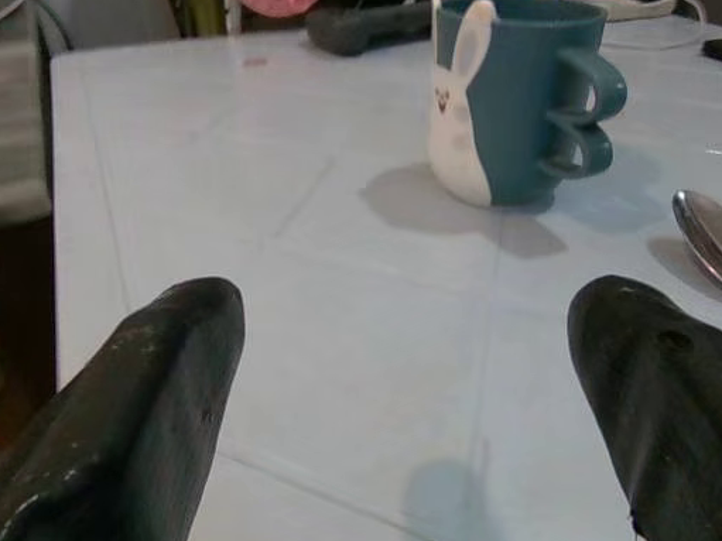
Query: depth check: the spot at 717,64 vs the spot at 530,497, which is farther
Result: the spot at 717,64
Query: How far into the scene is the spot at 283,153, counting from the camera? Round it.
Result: 14 inches
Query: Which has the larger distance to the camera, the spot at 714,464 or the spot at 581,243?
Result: the spot at 581,243
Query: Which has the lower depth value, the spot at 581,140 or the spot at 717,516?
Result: the spot at 717,516
